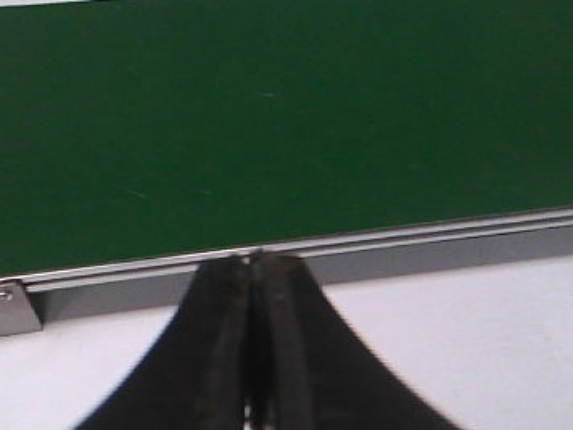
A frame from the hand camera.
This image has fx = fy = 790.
Which one is farther, camera-wise: the surface at x=354, y=340 or the surface at x=131, y=26?

the surface at x=131, y=26

From the surface at x=387, y=419, how far is the surface at x=164, y=376 in centimetres?

approximately 2.4 centimetres

Is the surface at x=469, y=371 further back in the scene than the surface at x=164, y=376?

yes

I'd like the distance from the camera to the surface at x=356, y=63. [centimetres]

approximately 40.5 centimetres

